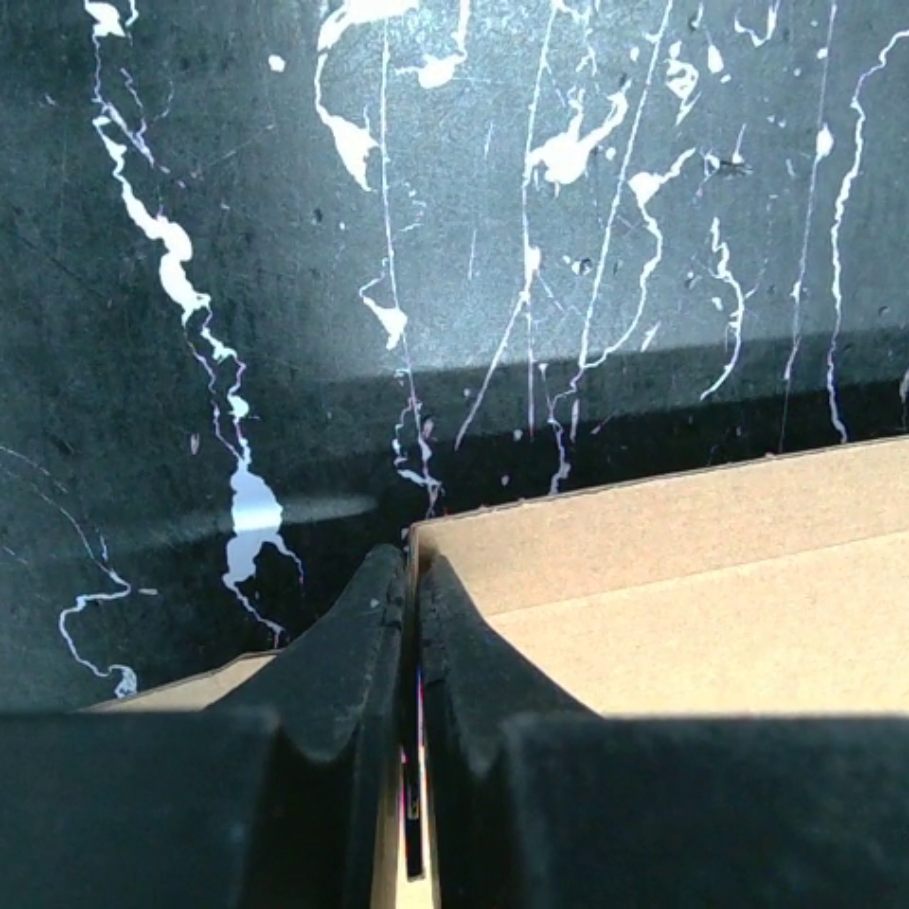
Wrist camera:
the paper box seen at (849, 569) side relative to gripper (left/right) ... right
